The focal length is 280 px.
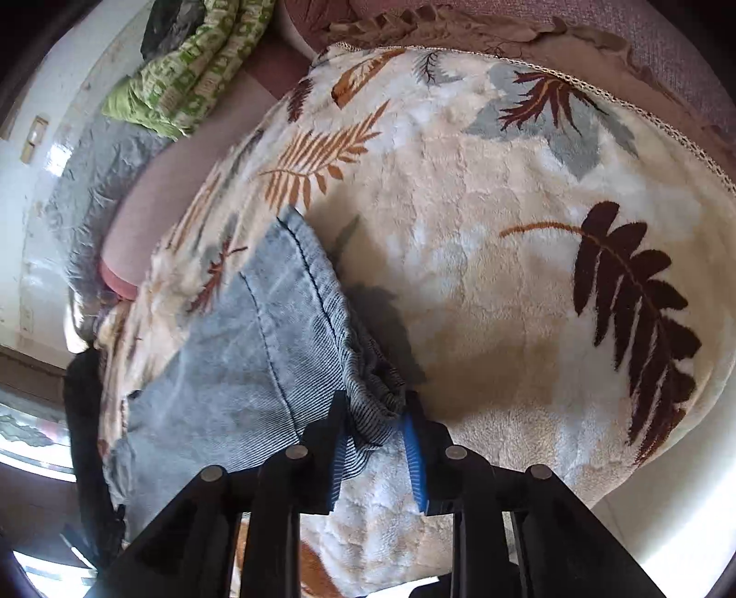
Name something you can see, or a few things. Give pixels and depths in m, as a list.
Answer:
- denim (256, 350): 0.170 m

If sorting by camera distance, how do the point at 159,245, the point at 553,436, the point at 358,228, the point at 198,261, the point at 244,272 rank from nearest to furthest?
the point at 553,436 → the point at 358,228 → the point at 244,272 → the point at 198,261 → the point at 159,245

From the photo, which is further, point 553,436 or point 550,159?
point 550,159

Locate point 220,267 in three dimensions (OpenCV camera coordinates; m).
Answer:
(-0.162, -0.061, 0.267)

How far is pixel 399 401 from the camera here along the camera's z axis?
11.2 cm

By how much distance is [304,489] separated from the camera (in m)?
0.068

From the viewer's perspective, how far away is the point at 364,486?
12.1cm

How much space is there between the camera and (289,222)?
0.598 ft

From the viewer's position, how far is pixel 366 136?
0.205m

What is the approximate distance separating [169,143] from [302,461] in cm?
68.3

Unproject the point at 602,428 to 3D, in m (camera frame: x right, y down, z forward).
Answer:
(0.089, 0.040, 0.077)

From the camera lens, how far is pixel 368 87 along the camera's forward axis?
239 millimetres

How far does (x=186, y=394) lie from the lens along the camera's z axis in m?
0.207

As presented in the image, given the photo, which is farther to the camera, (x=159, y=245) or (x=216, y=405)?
(x=159, y=245)

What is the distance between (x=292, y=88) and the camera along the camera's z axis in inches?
16.87

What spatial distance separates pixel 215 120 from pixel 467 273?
622 mm

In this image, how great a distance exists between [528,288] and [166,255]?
0.591 metres

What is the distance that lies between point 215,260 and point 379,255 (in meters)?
0.228
